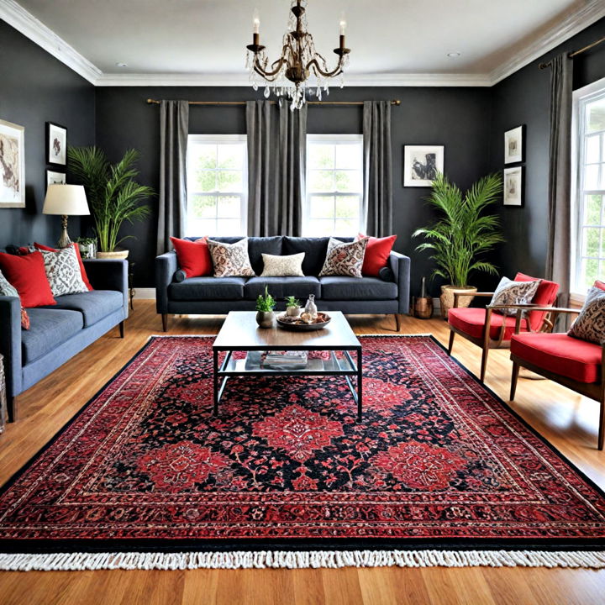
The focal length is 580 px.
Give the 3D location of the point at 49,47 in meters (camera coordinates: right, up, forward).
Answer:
(-2.42, 2.44, 5.56)

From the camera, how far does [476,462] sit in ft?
9.03

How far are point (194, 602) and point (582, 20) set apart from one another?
5095 millimetres

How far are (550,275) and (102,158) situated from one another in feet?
16.7

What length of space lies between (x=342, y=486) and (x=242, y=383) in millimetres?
1605

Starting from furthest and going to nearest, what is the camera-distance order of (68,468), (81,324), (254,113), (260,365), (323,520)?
1. (254,113)
2. (81,324)
3. (260,365)
4. (68,468)
5. (323,520)

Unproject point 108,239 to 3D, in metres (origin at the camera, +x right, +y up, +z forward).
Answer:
(-2.33, 0.76, 6.97)

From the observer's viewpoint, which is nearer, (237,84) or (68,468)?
(68,468)

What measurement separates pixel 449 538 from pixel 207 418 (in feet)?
5.35

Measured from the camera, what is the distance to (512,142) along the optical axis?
638 cm

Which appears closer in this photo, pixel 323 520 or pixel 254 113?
pixel 323 520

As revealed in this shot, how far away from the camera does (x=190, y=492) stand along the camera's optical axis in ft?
8.01

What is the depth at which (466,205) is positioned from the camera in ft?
22.8

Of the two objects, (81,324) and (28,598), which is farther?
(81,324)

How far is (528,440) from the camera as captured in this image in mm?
3020

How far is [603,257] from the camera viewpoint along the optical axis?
476cm

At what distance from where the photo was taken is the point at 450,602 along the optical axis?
1.78 m

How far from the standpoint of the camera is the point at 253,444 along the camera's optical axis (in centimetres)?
296

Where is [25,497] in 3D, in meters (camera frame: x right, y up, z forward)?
(-1.13, -0.80, 2.38)

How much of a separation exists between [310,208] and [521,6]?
334 cm

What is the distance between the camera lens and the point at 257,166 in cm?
705

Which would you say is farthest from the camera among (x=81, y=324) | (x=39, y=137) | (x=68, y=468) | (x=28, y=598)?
(x=39, y=137)

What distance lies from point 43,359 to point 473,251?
4.93 metres
